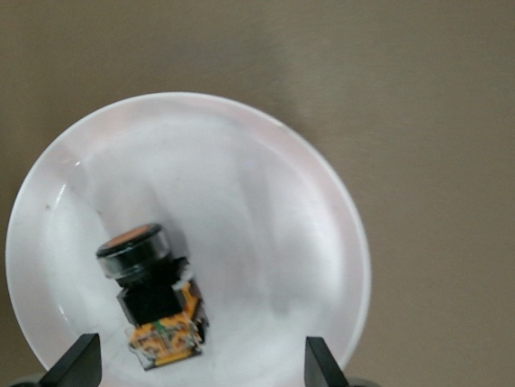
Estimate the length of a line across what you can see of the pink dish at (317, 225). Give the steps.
Actual size ≈ 18.4 cm
Edges: (6, 262), (369, 262)
Size in pixels = 369 - 6 = 363 px
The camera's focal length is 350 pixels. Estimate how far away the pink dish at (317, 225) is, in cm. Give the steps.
Distance = focal length · actual size / size in pixels = 350 · 18.4 / 363 = 17.7 cm
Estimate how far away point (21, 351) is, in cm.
21.3
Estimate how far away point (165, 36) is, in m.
0.170
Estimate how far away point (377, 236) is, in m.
0.180
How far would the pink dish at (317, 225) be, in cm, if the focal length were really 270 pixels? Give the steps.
Distance = focal length · actual size / size in pixels = 270 · 18.4 / 363 = 13.7 cm
